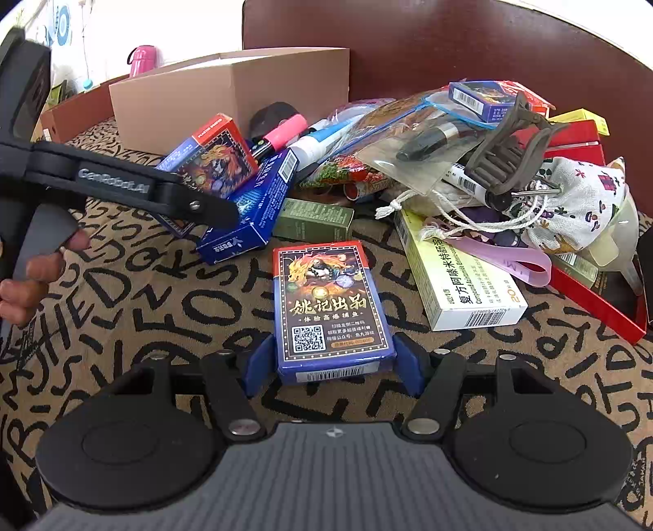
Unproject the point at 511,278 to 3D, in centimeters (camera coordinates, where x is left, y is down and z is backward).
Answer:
(-12.3, 0.9, -18.8)

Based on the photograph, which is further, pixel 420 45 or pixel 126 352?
pixel 420 45

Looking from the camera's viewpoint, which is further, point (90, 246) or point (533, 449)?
point (90, 246)

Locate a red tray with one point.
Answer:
[600,302]

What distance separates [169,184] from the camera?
0.117 m

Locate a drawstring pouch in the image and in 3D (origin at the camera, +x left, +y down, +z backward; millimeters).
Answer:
(579,200), at (-161, -43, -151)

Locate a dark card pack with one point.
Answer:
[326,310]

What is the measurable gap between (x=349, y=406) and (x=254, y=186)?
16.7 cm

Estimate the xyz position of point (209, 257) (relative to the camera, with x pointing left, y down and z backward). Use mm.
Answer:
(91, -6, -207)

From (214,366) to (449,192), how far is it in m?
0.174

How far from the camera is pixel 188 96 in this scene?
27.2cm

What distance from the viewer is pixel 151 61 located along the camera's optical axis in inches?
21.66

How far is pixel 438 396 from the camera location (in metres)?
0.068

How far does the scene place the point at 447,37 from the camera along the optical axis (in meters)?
0.332

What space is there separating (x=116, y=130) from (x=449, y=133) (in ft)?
2.267

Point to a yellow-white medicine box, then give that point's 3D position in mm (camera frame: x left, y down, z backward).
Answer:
(456, 278), at (-77, 8, -183)

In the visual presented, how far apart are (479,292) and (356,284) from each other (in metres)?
0.088

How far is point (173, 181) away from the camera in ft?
0.389

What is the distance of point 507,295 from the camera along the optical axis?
0.175 m

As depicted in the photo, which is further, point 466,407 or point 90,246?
point 90,246

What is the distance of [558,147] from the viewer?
0.628 feet
